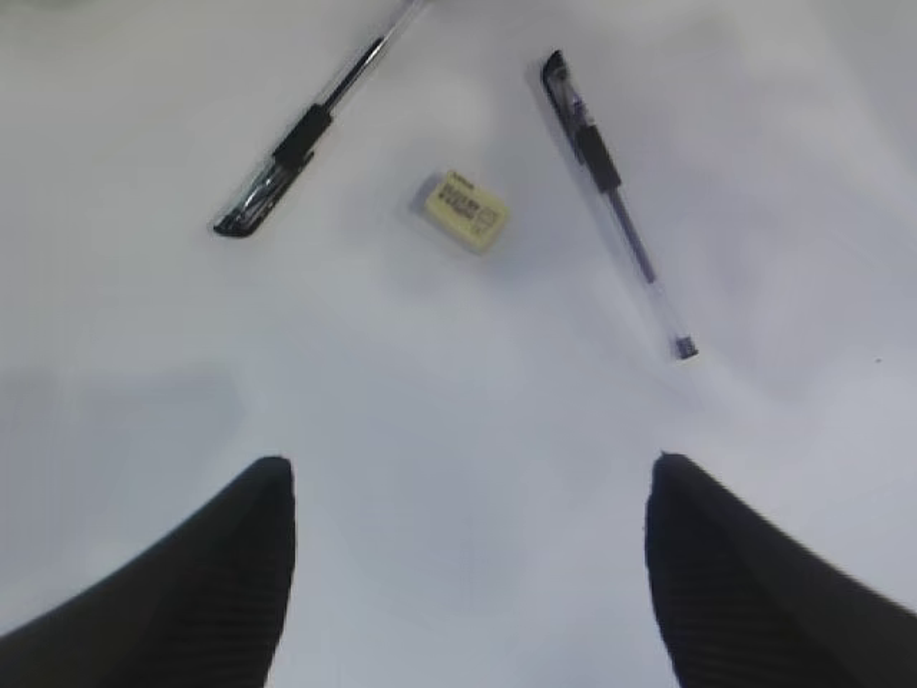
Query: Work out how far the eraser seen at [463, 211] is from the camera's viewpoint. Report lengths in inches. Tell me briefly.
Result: The eraser seen at [463, 211] sits 12 in from the camera.
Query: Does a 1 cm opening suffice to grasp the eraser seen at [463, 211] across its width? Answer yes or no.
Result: no
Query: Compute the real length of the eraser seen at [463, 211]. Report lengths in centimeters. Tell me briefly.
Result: The actual length of the eraser seen at [463, 211] is close to 3 cm.
